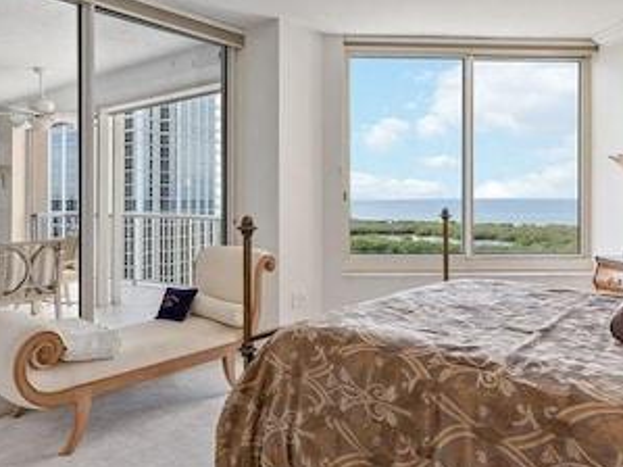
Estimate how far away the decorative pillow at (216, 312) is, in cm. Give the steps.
Edges: (192, 303), (242, 316)
Real size: about 33.5 cm
Apparent size = sqrt((242 - 192)^2 + (316 - 303)^2) = 52 px
Focal length: about 560 px
Distance = focal length * real size / apparent size = 560 * 33.5 / 52 = 360.8 cm
